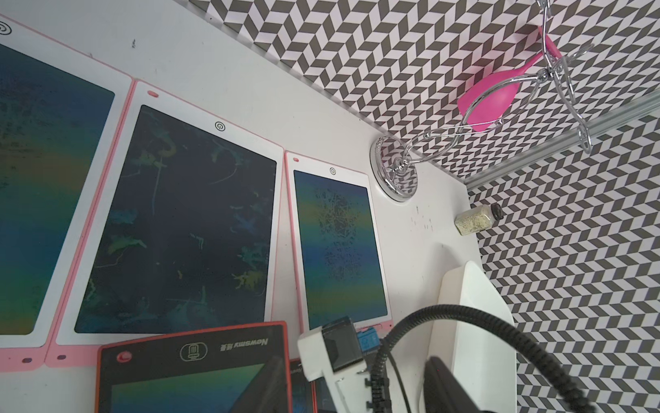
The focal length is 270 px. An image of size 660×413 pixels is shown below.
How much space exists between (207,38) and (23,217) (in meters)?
0.308

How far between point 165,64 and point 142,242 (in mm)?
224

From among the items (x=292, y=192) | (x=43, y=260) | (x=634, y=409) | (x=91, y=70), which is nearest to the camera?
(x=43, y=260)

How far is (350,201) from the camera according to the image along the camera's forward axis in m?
0.519

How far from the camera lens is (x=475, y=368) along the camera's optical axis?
23.57 inches

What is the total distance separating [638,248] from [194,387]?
0.910 meters

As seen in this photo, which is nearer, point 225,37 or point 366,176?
point 225,37

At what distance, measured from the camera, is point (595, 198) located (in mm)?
683

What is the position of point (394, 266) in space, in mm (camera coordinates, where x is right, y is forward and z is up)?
(132, 544, -113)

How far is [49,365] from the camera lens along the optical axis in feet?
0.734

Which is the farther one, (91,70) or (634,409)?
(634,409)

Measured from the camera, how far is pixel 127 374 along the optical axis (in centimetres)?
23.2

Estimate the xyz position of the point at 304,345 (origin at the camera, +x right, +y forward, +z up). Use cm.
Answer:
(-1.9, 20.4, -9.9)

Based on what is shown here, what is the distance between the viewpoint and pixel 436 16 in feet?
1.570

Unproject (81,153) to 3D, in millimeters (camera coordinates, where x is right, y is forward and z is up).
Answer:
(-249, 284, 49)

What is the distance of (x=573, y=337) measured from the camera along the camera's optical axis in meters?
0.660

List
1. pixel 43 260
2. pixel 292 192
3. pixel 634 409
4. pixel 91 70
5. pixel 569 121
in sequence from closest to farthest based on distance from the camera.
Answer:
pixel 43 260 → pixel 91 70 → pixel 292 192 → pixel 634 409 → pixel 569 121

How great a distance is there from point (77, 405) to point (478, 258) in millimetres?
882

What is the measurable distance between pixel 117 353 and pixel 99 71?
0.282 m

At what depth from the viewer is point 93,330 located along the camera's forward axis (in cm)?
24.6

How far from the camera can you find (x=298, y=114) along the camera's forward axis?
1.656 ft

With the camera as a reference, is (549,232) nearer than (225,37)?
No

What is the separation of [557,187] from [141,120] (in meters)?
0.960
